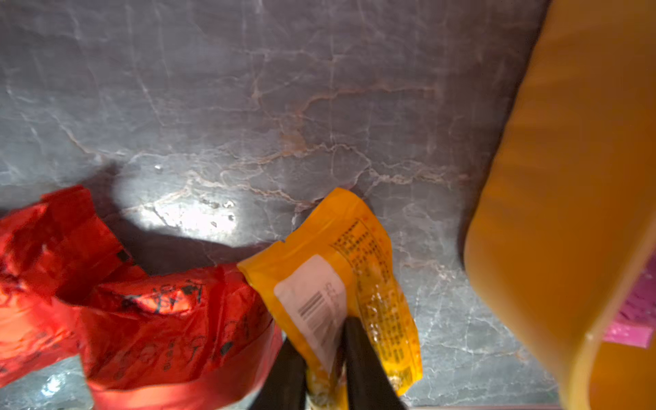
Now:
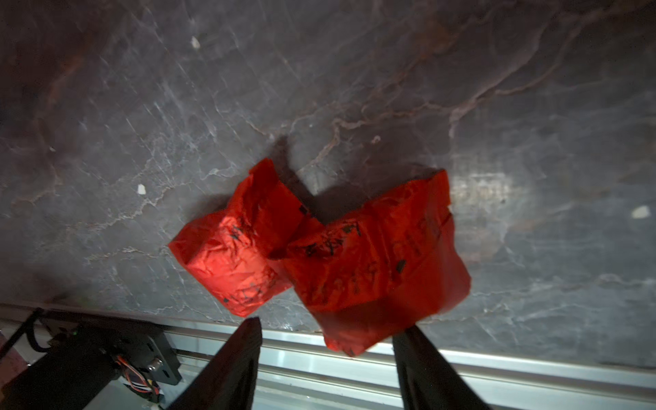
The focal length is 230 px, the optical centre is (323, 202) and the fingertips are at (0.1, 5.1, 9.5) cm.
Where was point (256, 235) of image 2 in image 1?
[22, 289]
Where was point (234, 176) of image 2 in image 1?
[9, 185]
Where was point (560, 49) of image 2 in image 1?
[367, 189]
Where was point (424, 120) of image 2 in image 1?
[274, 202]
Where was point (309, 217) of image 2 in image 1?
[129, 265]
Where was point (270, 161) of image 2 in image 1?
[86, 191]
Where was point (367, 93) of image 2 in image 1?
[230, 161]
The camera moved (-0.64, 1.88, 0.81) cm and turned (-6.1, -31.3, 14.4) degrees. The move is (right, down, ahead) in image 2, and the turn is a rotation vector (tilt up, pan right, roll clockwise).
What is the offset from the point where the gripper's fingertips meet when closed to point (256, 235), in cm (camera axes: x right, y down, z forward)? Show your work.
Match in image 1: (22, 289)
Lens distortion: small
With the camera's turn undone = (22, 289) rotated by (6.1, 31.3, -14.4) degrees = (252, 272)
Shift in y = 272 - 235 = 37 px
Pixels from centre = 272 - 202 = 70 px
Depth = (focal length × move down - pixels from centre × move ahead) / shift = (230 × 1.88 - 70 × 0.81) / 37 = (432.4 - 56.7) / 37 = 375.7 / 37 = 10.2 cm
Right of the camera ≈ -3.0 cm
Down from the camera ≈ 1.3 cm
Offset = (right, down, depth) - fingertips = (-3.0, 1.3, 10.2) - (0.1, 5.1, 9.5) = (-3.1, -3.8, 0.7) cm
Between the fingers? no
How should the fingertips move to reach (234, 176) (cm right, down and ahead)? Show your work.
Match in image 1: (9, 185)
Lens distortion: small
With the camera's turn undone = (9, 185) rotated by (6.1, 31.3, -14.4) degrees = (228, 209)
Shift in y = 209 - 176 = 33 px
Pixels from centre = 209 - 202 = 7 px
Depth = (focal length × move down - pixels from centre × move ahead) / shift = (230 × 1.88 - 7 × 0.81) / 33 = (432.4 - 5.67) / 33 = 426.73 / 33 = 12.9 cm
Right of the camera = (x - centre x) × depth / focal length = (234 - 323) × 12.9 / 230 = -5.0 cm
Down from the camera = (y - centre y) × depth / focal length = (176 - 202) × 12.9 / 230 = -1.5 cm
Offset = (right, down, depth) - fingertips = (-5.0, -1.5, 12.9) - (0.1, 5.1, 9.5) = (-5.1, -6.6, 3.4) cm
Between the fingers? no
